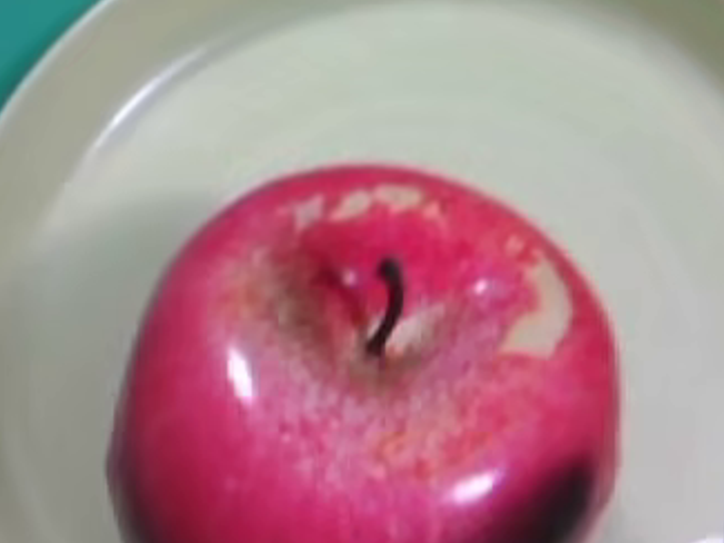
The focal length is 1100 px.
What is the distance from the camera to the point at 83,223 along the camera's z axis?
0.232 metres

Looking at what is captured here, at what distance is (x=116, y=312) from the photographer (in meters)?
0.230

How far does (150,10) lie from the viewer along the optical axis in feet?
0.769

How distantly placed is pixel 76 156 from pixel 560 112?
0.356 ft

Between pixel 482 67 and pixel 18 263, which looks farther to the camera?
pixel 482 67

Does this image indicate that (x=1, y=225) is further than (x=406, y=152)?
No

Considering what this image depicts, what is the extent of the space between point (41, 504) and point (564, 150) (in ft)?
0.445

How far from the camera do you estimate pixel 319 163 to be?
0.801 feet

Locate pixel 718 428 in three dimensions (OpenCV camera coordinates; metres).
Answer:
(0.075, 0.033, 0.235)

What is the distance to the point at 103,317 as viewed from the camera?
230mm

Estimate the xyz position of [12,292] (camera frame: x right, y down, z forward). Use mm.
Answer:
(-71, 4, 224)

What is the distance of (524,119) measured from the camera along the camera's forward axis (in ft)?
0.826

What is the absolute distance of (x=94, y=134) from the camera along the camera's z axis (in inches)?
9.16

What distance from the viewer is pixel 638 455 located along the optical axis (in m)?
0.234

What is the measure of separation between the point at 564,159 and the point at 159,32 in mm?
95

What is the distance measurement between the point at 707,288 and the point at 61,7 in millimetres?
160
